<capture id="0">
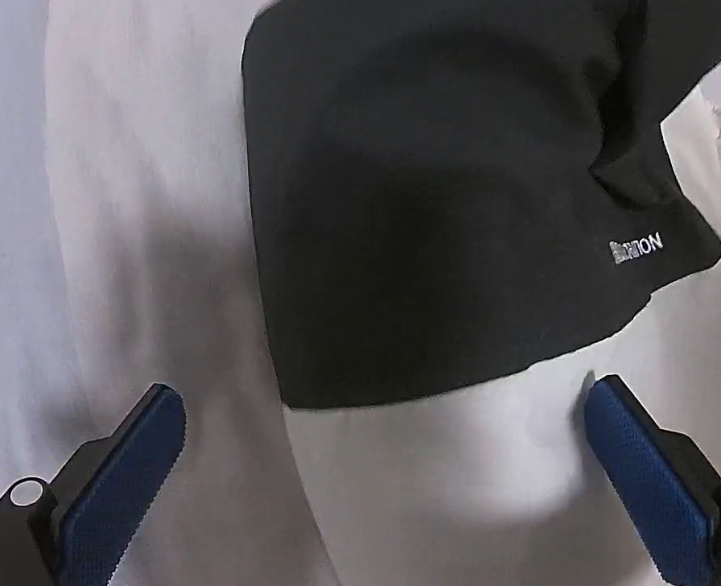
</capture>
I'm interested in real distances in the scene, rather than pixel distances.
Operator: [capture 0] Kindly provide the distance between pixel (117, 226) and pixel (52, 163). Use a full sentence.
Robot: A string stretched from pixel (117, 226) to pixel (52, 163) would measure 1.5 in.
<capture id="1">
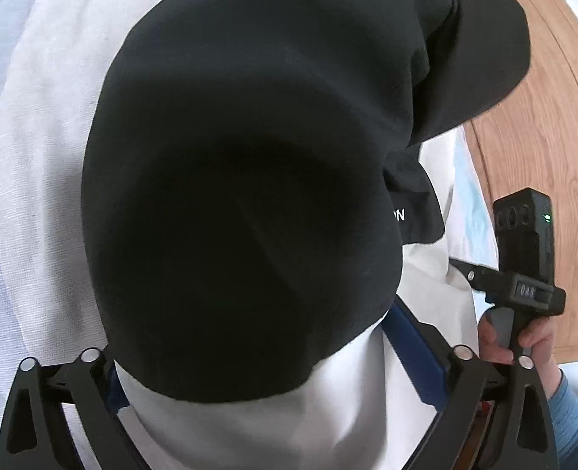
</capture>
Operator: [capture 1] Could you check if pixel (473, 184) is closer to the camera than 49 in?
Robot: Yes
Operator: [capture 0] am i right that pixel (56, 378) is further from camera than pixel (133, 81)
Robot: No
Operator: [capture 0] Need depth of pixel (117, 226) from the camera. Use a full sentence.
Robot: Seen from the camera, pixel (117, 226) lies at a depth of 6.8 in.
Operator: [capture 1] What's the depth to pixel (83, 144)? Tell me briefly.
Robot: By my estimate, pixel (83, 144) is 3.9 in from the camera.
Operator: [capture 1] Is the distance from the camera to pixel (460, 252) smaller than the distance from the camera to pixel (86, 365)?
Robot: No
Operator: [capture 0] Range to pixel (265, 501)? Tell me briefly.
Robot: The depth at pixel (265, 501) is 6.7 in.
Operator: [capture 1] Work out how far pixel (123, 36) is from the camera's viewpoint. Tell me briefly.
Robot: Pixel (123, 36) lies at roughly 4.2 in from the camera.
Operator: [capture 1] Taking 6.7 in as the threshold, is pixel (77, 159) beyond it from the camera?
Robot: No
